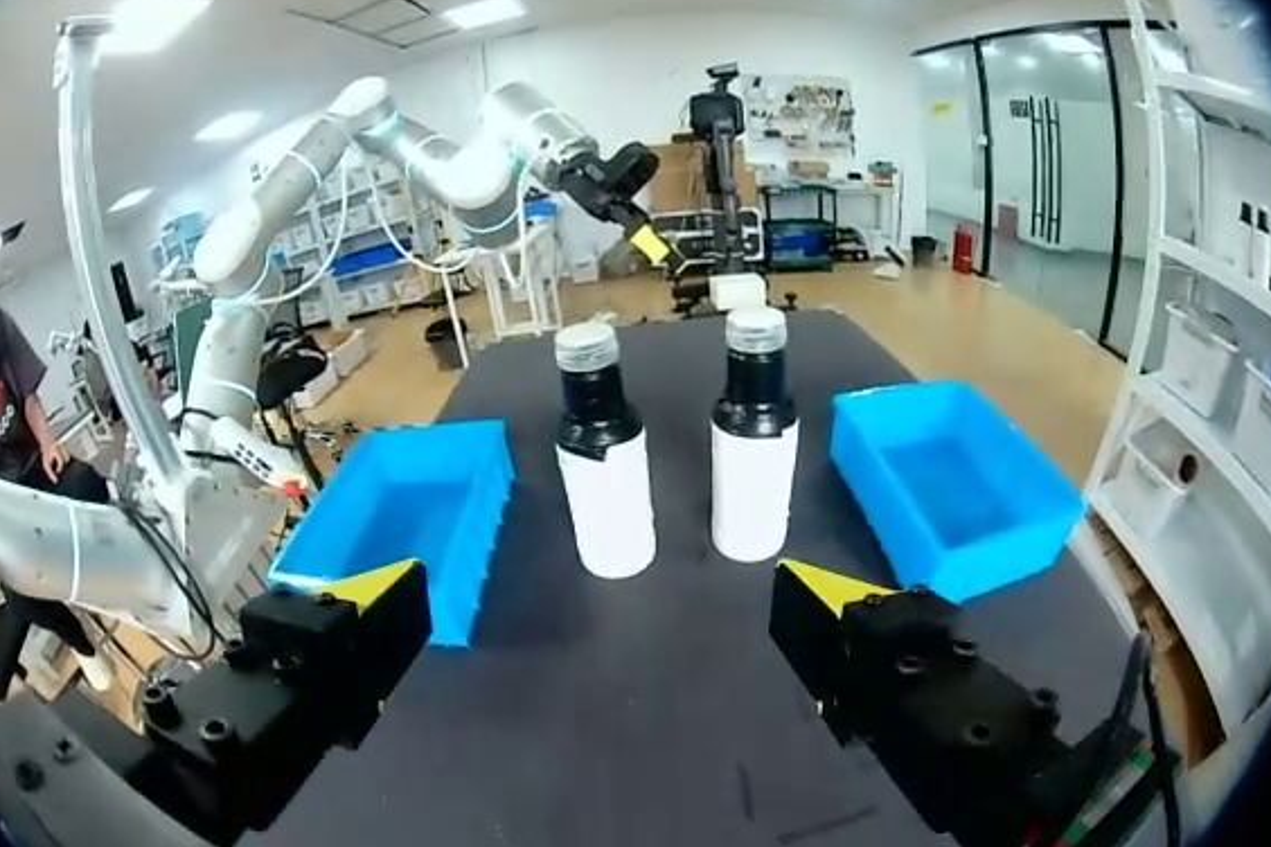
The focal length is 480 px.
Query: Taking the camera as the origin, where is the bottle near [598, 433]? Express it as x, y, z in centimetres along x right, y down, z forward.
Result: (-1.5, 2.0, 30.9)
